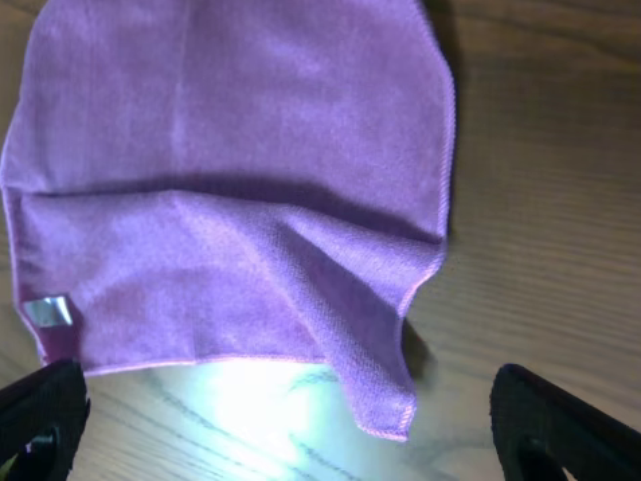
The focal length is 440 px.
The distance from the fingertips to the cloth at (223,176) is 7.8 inches.
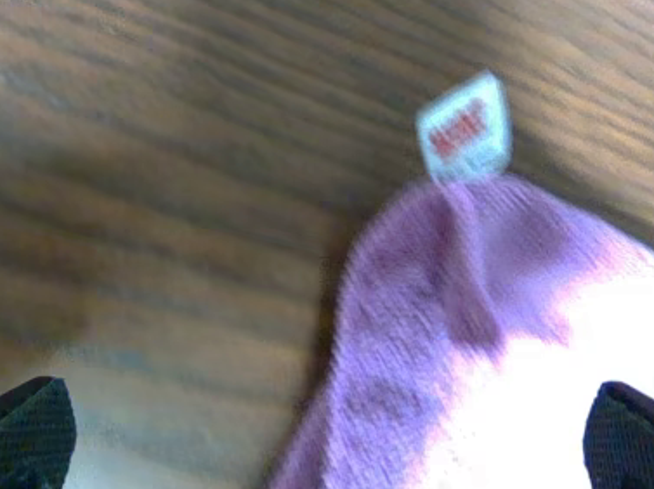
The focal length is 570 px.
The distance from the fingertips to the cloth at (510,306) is 2.9 inches.
